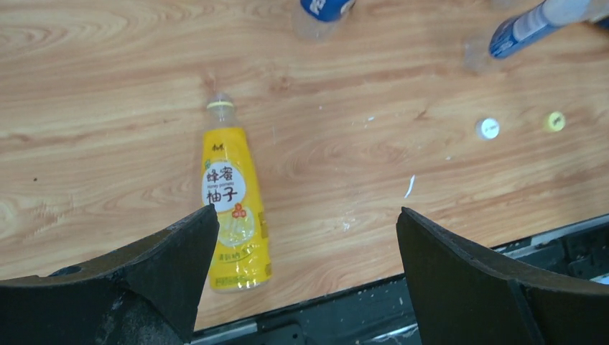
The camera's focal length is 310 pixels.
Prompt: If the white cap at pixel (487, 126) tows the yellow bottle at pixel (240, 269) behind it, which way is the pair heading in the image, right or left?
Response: right

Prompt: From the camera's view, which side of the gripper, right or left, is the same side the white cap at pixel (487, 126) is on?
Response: right

